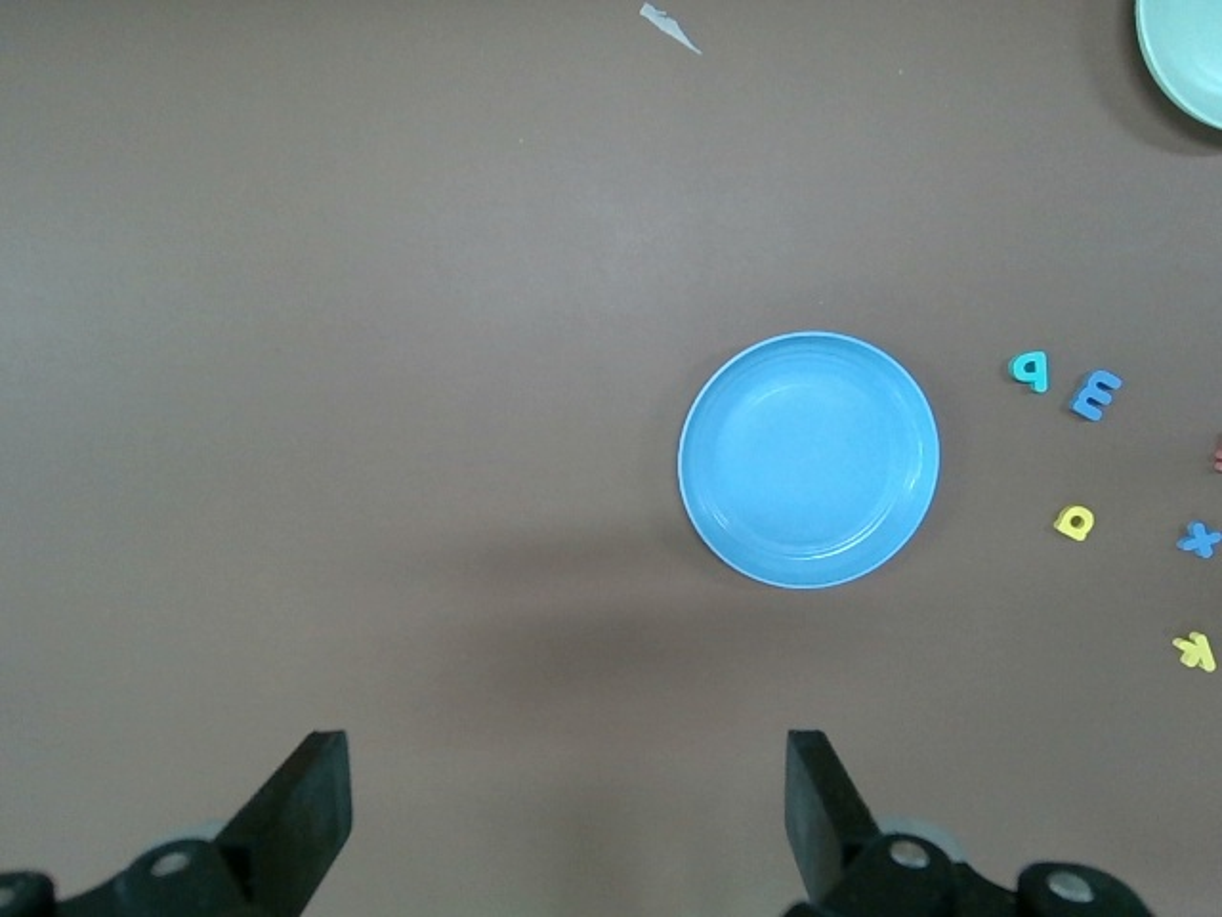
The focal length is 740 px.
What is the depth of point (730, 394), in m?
0.567
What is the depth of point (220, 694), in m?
0.618
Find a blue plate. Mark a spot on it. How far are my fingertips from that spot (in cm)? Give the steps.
Where the fingertips would meet: at (570, 746), depth ≈ 16.4 cm
Blue plate: at (808, 444), depth ≈ 57.5 cm
Forward = object depth - fingertip depth = 57.5 - 16.4 = 41.1 cm
Right of the fingertips ≈ 15.9 cm
Down from the fingertips ≈ -8.0 cm
Total distance = √(forward² + right² + down²) = √(41.1² + 15.9² + (-8.0)²) = 44.8 cm
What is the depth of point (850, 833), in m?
0.114
